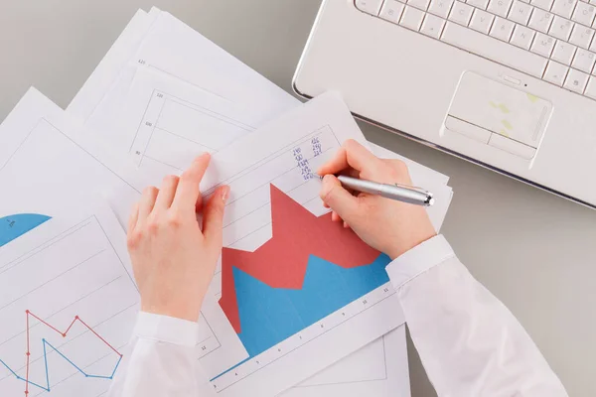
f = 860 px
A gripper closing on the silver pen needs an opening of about 11 mm.
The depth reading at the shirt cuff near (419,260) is 766 mm.
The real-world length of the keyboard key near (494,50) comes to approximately 96 mm.
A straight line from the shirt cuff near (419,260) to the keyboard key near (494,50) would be 200 mm long.
